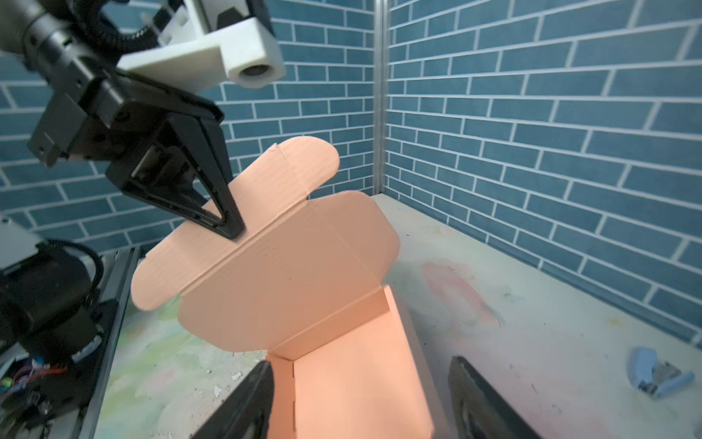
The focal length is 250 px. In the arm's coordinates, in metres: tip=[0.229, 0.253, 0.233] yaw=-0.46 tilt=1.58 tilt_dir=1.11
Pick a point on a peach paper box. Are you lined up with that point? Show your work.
Peach paper box: at (283, 290)
Where the gripper would land if lowered vertically: below the image
Error right in the image: about -0.060 m
Error up in the image: about 0.106 m
Image right, in the arm's axes = (cos(yaw), sin(yaw)) = (cos(-0.46), sin(-0.46)) = (0.896, -0.444)
Image up, in the arm's axes = (-sin(yaw), cos(yaw)) = (0.444, 0.896)
Move = error right * image right + error up * image up = -0.060 * (0.896, -0.444) + 0.106 * (0.444, 0.896) = (-0.007, 0.122) m
Goal = tip + move = (0.229, 0.253) + (-0.007, 0.122) = (0.222, 0.375) m
Length of the move = sqrt((-0.007)^2 + 0.122^2) = 0.122 m
Lined up (within 0.02 m)? 0.122 >= 0.02, so no
